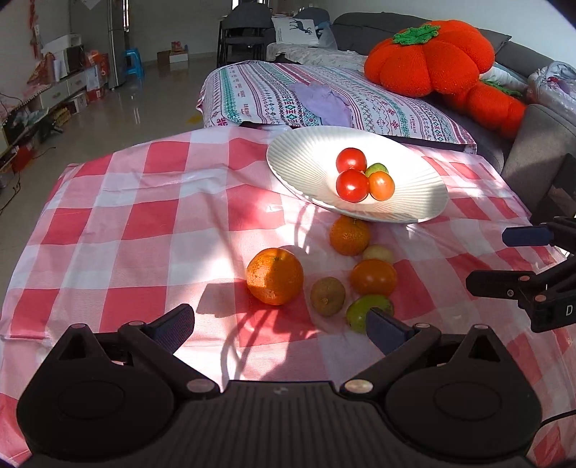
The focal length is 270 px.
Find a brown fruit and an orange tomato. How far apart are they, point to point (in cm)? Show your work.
Brown fruit: pixel (327, 296), depth ≈ 18.6 cm
Orange tomato: pixel (373, 278), depth ≈ 19.2 cm
Difference across the image ≈ 3.8 cm
Depth difference = 19.2 − 18.6 = 0.6 cm
Distance = √(difference across the image² + depth difference²) = √(3.8² + 0.6²) = 3.8 cm
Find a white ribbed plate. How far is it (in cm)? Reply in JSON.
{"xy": [295, 158], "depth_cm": 30.5}
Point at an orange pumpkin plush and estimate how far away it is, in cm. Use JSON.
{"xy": [428, 54], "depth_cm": 41.3}
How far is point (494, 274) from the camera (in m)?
0.135
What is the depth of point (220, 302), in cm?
19.2
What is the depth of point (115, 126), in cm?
144.0
